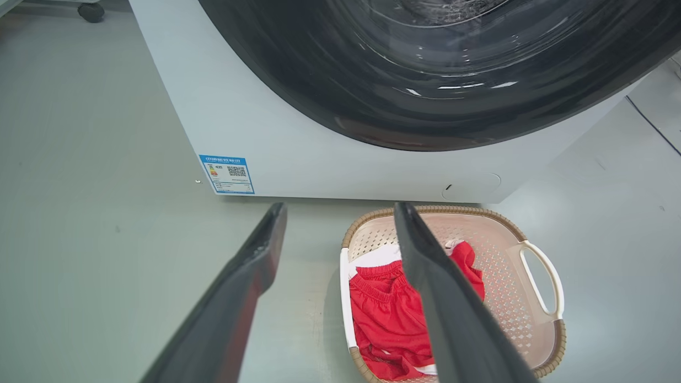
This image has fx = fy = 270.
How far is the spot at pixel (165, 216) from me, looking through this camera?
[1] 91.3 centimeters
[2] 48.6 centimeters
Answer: [2]
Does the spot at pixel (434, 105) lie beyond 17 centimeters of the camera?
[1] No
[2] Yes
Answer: [2]
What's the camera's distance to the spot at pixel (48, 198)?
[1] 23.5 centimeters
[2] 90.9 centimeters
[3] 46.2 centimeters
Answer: [3]
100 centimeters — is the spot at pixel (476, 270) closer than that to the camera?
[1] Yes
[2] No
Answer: [1]
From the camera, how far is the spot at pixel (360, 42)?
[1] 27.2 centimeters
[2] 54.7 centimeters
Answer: [1]
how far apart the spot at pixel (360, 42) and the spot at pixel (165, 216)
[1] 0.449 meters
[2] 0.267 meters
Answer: [1]
